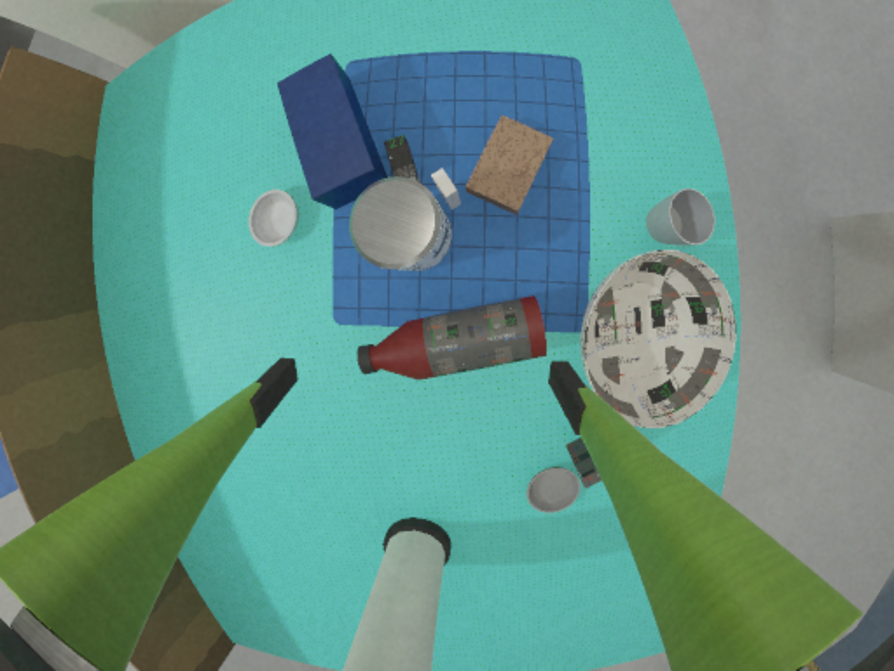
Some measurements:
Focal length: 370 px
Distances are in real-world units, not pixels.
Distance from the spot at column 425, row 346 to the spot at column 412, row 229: 11cm
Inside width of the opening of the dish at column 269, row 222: 6cm
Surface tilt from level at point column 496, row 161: 0 deg
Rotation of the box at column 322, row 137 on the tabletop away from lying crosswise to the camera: 69 deg
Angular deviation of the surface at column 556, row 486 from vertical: 90 deg
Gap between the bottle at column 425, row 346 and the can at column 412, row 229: 5cm
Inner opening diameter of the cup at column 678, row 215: 5cm
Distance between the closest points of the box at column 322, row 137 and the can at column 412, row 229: 3cm
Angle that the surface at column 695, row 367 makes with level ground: 63 deg
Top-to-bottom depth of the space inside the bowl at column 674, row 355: 7cm
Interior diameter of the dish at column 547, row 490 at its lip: 6cm
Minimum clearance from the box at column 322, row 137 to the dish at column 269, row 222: 4cm
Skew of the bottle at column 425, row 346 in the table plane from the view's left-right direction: 12 deg
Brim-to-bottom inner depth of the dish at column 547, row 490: 1cm
